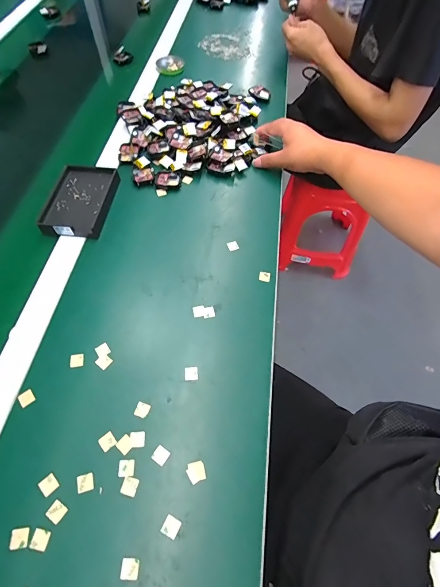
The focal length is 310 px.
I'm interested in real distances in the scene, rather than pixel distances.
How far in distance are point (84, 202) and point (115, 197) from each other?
1.97 inches

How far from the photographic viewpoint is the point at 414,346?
3.729 ft

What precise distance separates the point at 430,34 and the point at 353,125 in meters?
0.220

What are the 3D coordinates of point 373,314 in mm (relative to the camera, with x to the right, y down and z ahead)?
(590, 79, 1205)

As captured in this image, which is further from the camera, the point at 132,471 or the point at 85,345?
the point at 85,345

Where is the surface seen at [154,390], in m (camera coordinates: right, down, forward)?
(-0.079, 0.117, 0.378)

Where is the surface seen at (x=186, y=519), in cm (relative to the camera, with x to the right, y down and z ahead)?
(-3.4, 22.8, 31.6)

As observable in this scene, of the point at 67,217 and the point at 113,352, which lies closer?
the point at 113,352

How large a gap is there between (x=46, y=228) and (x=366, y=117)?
72.0cm

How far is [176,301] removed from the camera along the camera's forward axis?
1.437ft

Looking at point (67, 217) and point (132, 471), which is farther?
point (67, 217)

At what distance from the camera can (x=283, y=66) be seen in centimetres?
74.3

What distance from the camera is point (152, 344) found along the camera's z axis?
0.404m

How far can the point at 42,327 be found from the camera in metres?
0.419

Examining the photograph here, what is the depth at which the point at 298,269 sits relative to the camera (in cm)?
130.9

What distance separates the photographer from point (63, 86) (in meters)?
1.248

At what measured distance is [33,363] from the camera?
15.45 inches

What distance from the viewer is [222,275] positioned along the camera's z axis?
0.464 meters

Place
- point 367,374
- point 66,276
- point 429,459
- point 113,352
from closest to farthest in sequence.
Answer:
point 429,459 < point 113,352 < point 66,276 < point 367,374

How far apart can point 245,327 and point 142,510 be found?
235mm

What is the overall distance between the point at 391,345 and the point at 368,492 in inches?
38.76

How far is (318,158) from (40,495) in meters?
0.559

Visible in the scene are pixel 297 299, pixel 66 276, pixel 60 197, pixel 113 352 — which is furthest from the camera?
pixel 297 299
